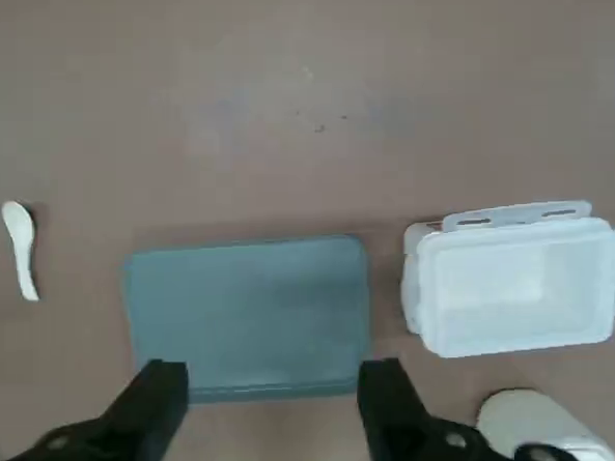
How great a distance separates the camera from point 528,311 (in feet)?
1.84

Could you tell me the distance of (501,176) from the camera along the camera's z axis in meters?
0.56

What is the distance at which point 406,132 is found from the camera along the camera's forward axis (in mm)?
549

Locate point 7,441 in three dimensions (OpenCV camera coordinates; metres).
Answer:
(-0.487, 0.344, 0.631)

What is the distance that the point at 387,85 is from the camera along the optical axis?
0.54m

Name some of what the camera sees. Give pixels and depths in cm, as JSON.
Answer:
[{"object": "container", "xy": [511, 289], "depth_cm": 58.2}]

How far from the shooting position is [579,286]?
51.3cm

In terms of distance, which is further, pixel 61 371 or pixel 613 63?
pixel 61 371

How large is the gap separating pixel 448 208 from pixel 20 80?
609 mm

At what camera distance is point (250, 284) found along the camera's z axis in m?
0.58

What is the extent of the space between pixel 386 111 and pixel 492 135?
0.488ft

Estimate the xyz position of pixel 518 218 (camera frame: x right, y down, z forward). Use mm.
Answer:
(243, -14, 464)

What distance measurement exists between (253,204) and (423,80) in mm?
283

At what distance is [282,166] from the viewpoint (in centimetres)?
55.7

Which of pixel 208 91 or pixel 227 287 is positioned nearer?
pixel 208 91

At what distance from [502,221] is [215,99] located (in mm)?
393

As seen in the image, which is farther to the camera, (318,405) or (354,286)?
(318,405)

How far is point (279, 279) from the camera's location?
578mm
